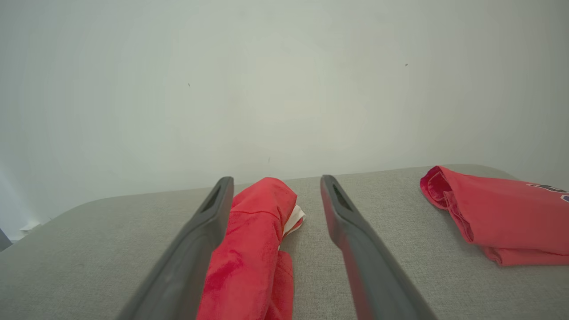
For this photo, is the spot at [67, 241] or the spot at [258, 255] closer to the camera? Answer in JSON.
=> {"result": "spot at [258, 255]"}
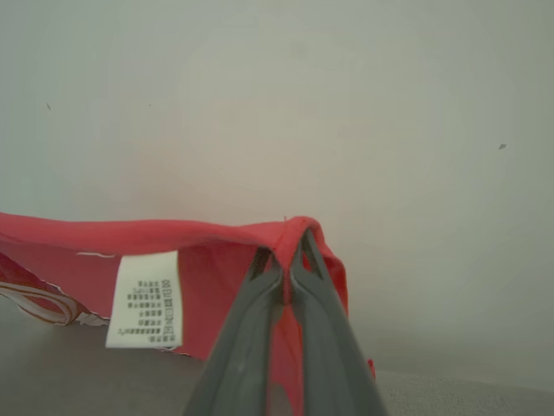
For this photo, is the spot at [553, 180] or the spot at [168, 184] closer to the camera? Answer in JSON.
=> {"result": "spot at [553, 180]"}
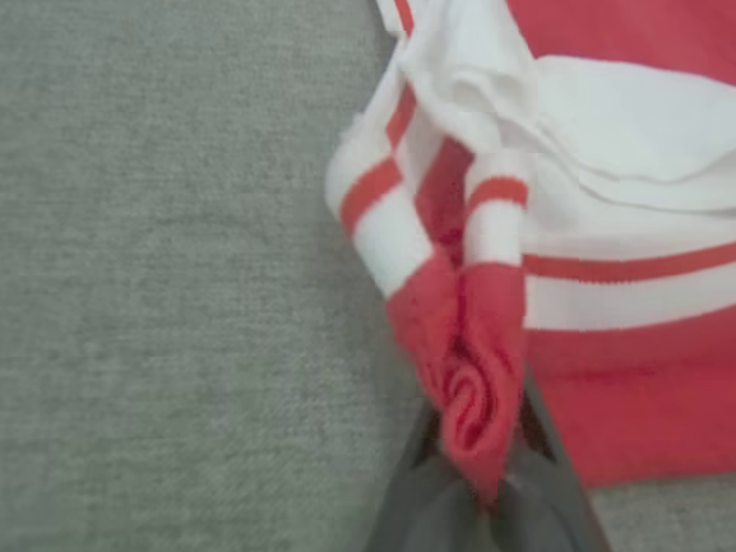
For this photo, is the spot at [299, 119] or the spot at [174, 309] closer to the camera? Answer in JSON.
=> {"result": "spot at [174, 309]"}
